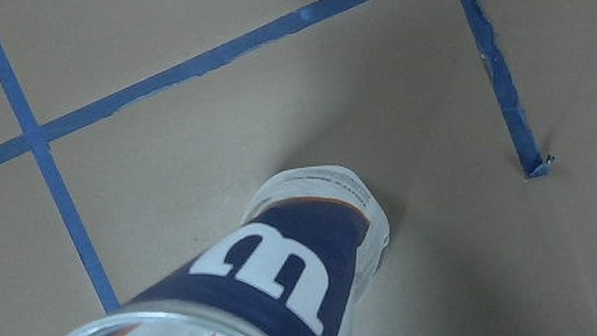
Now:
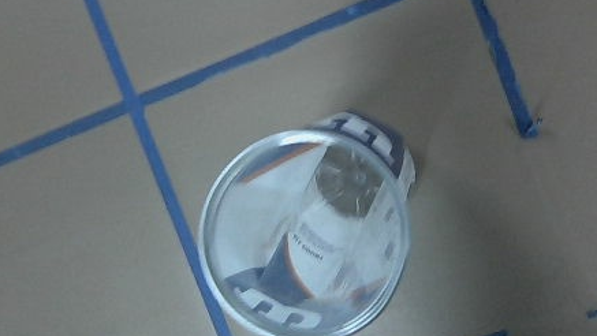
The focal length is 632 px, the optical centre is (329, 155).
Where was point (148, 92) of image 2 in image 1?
[53, 123]
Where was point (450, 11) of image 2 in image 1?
[432, 14]
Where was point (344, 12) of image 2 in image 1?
[296, 17]
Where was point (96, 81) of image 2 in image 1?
out of view
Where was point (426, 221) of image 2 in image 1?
[407, 282]
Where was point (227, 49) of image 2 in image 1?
[148, 67]
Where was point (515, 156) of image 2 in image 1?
[519, 200]
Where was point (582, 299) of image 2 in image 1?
out of view
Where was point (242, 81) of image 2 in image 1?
[169, 107]
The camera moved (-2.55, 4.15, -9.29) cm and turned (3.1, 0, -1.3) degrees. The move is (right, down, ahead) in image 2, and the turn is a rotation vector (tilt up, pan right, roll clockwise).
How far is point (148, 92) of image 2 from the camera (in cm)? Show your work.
In image 1: (53, 123)
Lens distortion: small
With the camera's turn undone = (53, 123) rotated by (-3.1, 0, 1.3) degrees = (54, 151)
Disparity in x = 54 - 148 = -94 px
Pixels from centre = 54 - 329 = -275 px
Depth = (focal length * move right - pixels from centre * move ahead) / disparity = (632 * (-2.55) - (-275) * (-9.29)) / (-94) = (-1611.6 - 2554.75) / (-94) = -4166.35 / (-94) = 44.3 cm
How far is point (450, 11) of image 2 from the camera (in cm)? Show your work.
In image 1: (432, 14)
Lens distortion: small
With the camera's turn undone = (432, 14) rotated by (-3.1, 0, 1.3) degrees = (434, 52)
Disparity in y = 52 - 11 = 41 px
Pixels from centre = 52 - 155 = -103 px
Depth = (focal length * move down - pixels from centre * move ahead) / disparity = (632 * 4.15 - (-103) * (-9.29)) / 41 = (2622.8 - 956.87) / 41 = 1665.93 / 41 = 40.6 cm
